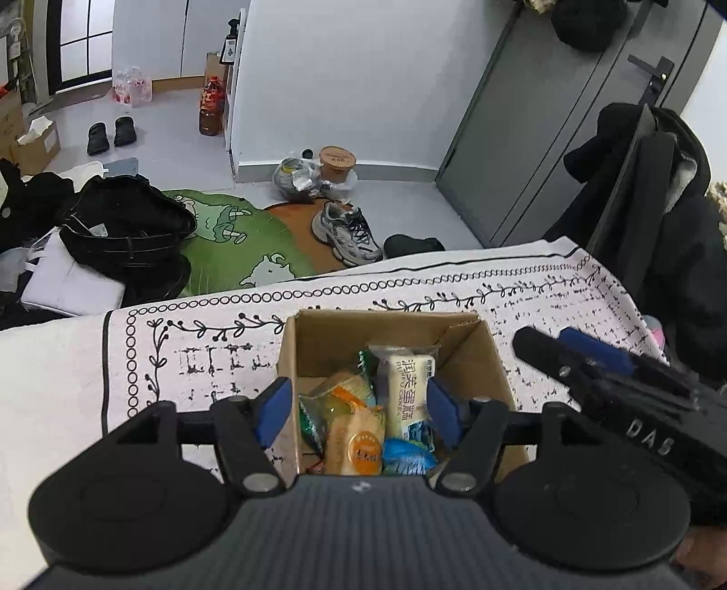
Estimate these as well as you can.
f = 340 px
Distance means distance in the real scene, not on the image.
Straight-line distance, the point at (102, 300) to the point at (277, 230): 58.7 centimetres.
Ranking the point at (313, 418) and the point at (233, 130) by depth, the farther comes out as the point at (233, 130).
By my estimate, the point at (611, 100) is 68.0 centimetres from the camera.
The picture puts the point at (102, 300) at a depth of 62.4 centimetres.
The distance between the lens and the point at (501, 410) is 9.1 centimetres.
